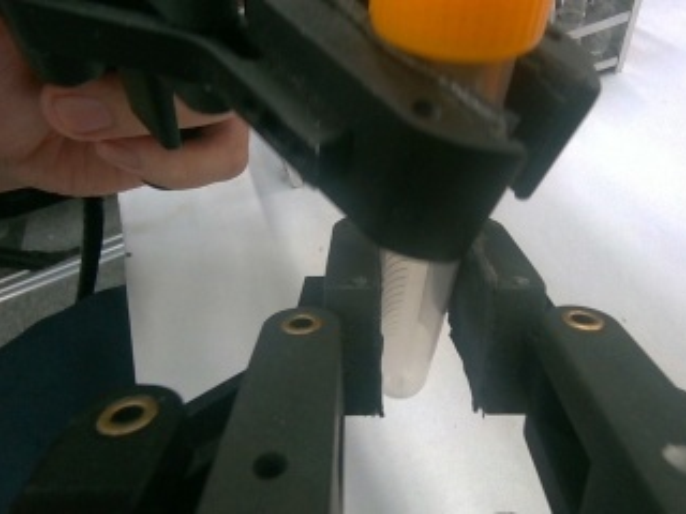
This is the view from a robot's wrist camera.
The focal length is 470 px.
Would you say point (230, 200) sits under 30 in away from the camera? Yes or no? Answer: yes
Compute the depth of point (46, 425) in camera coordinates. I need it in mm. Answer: 249
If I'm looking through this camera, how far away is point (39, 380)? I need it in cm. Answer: 26.8
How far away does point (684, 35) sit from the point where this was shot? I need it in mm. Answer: 325
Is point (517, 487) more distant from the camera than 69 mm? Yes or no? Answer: yes
